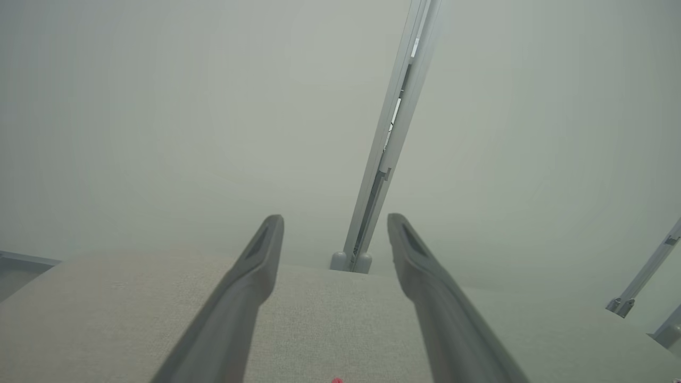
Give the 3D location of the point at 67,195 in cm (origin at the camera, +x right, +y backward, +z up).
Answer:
(-71.8, -64.7, 0.8)

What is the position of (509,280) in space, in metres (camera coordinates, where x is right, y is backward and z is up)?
(0.550, -0.837, -0.268)

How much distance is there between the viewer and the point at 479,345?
0.183 feet

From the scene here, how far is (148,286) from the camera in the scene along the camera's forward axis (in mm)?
335

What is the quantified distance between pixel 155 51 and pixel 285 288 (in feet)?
1.848

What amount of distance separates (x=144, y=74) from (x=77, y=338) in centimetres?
53.8

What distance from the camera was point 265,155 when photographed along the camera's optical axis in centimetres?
63.6

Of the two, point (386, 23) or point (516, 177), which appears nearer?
point (386, 23)

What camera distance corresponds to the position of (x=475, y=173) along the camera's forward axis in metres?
0.691

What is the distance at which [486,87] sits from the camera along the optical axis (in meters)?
0.609

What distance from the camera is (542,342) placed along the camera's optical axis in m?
0.388

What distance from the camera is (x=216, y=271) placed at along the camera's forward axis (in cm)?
39.1

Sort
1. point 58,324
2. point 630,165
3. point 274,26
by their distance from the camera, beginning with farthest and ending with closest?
point 630,165, point 274,26, point 58,324

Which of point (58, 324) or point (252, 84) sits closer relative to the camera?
point (58, 324)

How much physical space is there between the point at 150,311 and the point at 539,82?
0.866 m

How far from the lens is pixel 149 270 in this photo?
1.197 feet

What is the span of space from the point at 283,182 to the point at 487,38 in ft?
1.883

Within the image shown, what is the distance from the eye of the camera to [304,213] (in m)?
0.703

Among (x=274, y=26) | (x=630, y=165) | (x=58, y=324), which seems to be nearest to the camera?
(x=58, y=324)

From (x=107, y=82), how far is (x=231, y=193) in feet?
1.170

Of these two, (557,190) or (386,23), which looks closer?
(386,23)

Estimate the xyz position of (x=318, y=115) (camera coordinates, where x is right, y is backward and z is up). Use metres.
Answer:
(-0.052, -0.608, 0.195)

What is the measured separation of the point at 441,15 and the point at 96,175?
0.900 meters
